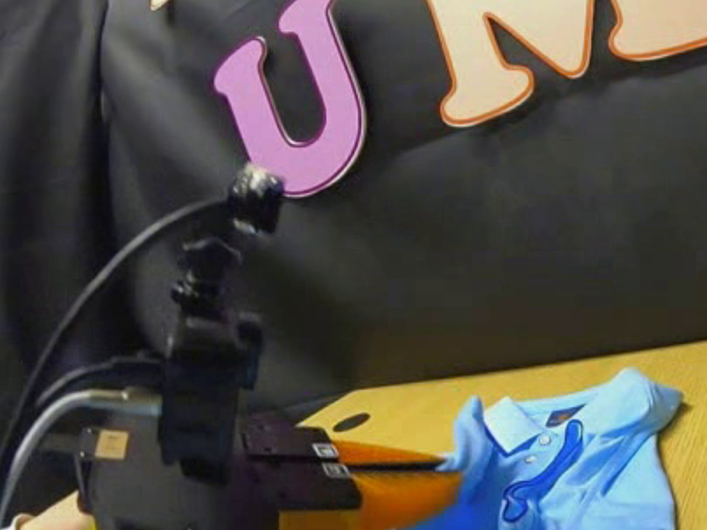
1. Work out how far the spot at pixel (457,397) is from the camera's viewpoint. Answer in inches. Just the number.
25.3
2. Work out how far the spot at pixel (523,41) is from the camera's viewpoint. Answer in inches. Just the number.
22.1
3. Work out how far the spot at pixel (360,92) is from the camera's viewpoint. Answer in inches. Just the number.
27.6
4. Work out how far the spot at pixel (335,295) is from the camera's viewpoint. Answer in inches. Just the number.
31.8
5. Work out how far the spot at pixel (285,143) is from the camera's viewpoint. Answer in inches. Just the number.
31.3
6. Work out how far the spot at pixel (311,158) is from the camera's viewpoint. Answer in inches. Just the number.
30.4
